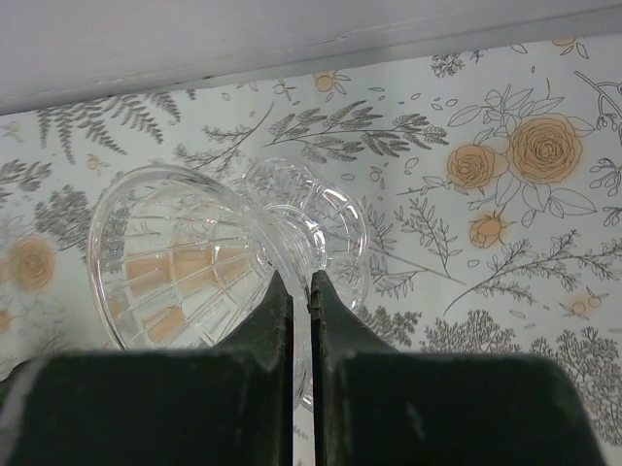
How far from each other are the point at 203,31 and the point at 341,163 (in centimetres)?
11.4

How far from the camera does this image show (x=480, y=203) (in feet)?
0.74

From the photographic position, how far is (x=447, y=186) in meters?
0.23

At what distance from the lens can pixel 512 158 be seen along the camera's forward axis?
0.22m

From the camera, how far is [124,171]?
26.8cm

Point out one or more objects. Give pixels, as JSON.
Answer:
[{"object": "clear ribbed glass funnel", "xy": [185, 262]}]

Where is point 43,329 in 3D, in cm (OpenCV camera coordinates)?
(-20.1, 7.2, 28.4)

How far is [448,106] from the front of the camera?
228 mm

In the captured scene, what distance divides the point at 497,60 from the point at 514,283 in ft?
0.43

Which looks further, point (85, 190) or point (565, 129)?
point (85, 190)

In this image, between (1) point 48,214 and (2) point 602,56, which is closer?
(2) point 602,56

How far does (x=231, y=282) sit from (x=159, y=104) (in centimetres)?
14.1

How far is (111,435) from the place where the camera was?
29mm

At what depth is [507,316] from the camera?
0.22 meters

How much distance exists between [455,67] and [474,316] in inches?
5.92

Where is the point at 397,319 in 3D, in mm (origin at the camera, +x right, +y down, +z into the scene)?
(54, 53, 236)

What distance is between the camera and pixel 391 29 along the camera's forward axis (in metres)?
0.22
